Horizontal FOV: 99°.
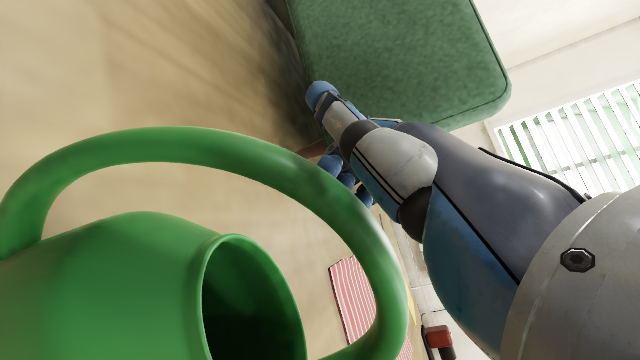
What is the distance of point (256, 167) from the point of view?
126mm

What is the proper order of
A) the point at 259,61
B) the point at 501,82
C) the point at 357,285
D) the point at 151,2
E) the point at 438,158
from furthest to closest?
the point at 357,285
the point at 259,61
the point at 501,82
the point at 151,2
the point at 438,158

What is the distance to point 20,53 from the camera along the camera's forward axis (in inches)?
11.18

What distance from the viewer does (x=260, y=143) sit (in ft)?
0.442

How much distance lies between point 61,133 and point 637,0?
331.0cm

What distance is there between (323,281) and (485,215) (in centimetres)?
78.7

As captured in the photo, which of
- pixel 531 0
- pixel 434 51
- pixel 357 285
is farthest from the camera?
pixel 531 0

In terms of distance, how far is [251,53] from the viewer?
0.849 metres

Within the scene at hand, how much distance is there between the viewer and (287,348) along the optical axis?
22.8 cm

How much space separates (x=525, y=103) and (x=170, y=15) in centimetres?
285.4

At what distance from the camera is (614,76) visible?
7.335ft

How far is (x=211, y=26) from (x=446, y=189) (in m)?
0.769

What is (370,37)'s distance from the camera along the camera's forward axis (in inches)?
28.57

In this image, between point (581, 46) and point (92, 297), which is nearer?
point (92, 297)

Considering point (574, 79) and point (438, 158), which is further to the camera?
point (574, 79)

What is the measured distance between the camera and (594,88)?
7.424 feet

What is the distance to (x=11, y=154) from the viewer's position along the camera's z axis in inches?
9.91

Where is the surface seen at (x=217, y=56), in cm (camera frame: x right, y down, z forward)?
(-24.2, -29.2, 65.2)

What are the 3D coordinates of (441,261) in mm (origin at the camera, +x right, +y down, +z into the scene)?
(29, 20, 66)

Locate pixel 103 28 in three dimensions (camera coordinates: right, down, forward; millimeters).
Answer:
(-303, -212, 386)

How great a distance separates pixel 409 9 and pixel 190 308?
2.623 ft

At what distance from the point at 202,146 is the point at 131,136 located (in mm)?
39

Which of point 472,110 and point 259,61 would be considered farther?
point 259,61
